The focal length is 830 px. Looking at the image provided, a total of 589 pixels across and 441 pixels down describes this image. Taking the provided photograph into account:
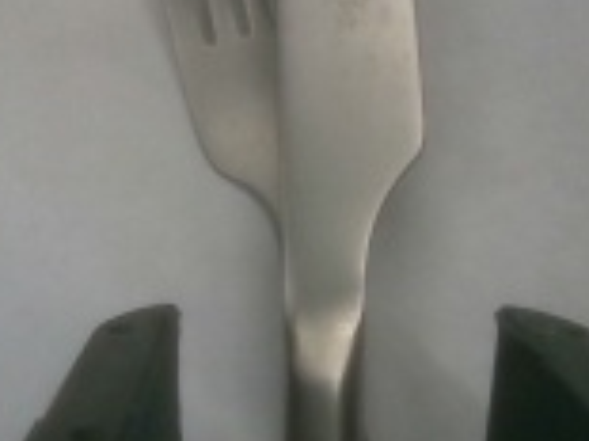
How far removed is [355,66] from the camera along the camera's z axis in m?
0.122

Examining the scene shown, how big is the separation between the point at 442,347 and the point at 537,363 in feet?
0.146

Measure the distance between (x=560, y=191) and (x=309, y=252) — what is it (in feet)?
0.143

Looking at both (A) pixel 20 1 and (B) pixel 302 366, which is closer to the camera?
(B) pixel 302 366

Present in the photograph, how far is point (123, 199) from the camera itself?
137mm

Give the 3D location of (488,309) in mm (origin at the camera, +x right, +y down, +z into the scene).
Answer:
(30, 14, 130)

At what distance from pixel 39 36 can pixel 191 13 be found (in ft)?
0.088

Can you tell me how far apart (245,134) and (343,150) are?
0.023m

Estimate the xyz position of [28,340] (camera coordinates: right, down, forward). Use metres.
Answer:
(-0.044, 0.020, 0.133)

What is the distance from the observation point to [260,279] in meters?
0.133

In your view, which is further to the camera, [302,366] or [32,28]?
[32,28]

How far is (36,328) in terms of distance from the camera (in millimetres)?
133

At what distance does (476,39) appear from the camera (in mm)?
140

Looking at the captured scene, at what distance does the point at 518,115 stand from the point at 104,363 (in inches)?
3.20

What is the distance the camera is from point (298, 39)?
12.4cm

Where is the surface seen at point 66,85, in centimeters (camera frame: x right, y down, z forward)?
(-3.9, -2.3, 14.2)

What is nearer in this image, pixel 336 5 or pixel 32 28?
pixel 336 5

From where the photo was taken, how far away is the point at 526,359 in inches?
3.42

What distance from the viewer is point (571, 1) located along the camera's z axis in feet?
0.460

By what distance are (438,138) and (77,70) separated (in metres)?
0.062

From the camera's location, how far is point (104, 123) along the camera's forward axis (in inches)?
5.53
